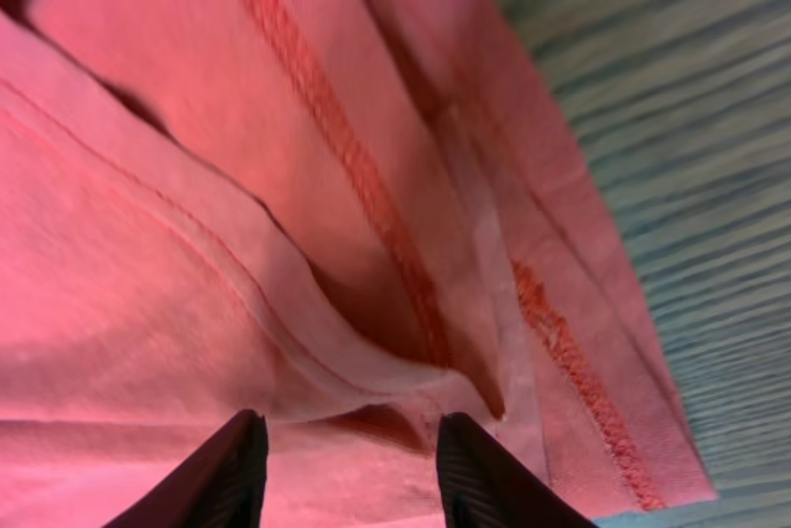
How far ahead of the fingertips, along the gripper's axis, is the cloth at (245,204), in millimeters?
29 mm.
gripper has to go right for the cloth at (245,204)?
No.
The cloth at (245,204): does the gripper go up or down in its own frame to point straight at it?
Up.
